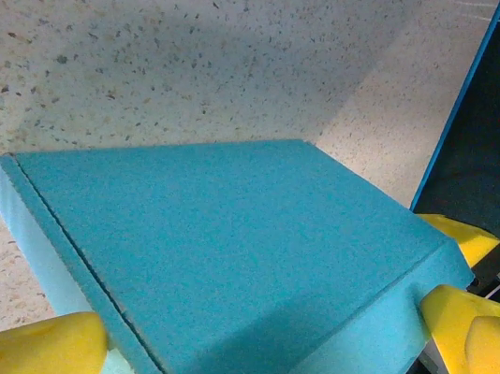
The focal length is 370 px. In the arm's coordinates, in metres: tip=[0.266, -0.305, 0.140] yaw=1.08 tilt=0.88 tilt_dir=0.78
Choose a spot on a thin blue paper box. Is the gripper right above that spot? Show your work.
Thin blue paper box: pixel (255, 280)
Going straight down, the gripper lands at: (102, 185)
Error right in the picture ~ 0.016 m
Error up in the picture ~ -0.017 m
Picture right, in the arm's axes = (cos(yaw), sin(yaw)) = (cos(1.08), sin(1.08)) = (0.471, 0.882)
Picture up, in the arm's axes = (-sin(yaw), cos(yaw)) = (-0.882, 0.471)
Move = error right * picture right + error up * picture up = 0.016 * (0.471, 0.882) + (-0.017) * (-0.882, 0.471) = (0.023, 0.006) m
New position = tip + move = (0.266, -0.305) + (0.023, 0.006) = (0.289, -0.299) m
Length of the move = sqrt(0.023**2 + 0.006**2) = 0.024 m
Lined up (within 0.02 m)? 0.024 >= 0.02, so no
